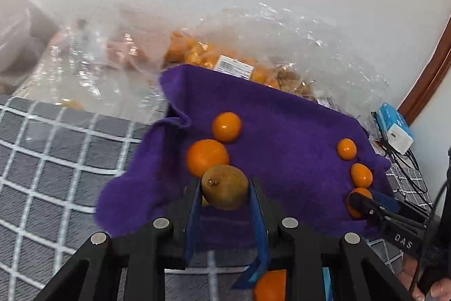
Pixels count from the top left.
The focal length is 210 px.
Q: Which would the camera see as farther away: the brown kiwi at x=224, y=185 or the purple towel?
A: the purple towel
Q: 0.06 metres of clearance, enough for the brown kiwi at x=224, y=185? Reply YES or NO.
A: YES
